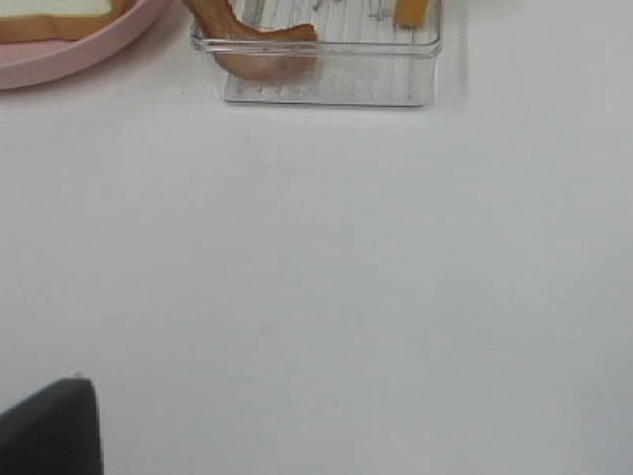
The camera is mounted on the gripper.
Query: From the fingertips, how far forward (along the gripper axis) is the orange-brown crust at (41, 26)? Answer in centimeters.
Result: Close to 38.1 centimetres.
Query: How far across, left or right, is the orange-brown crust at (41, 26) from the jaws? Answer in centimeters.
Result: Approximately 20.4 centimetres to the left.
Query: Vertical misalignment, gripper frame, to the orange-brown crust at (41, 26): how much and which way? Answer in centimeters.
Result: Estimate: 2.1 centimetres up.
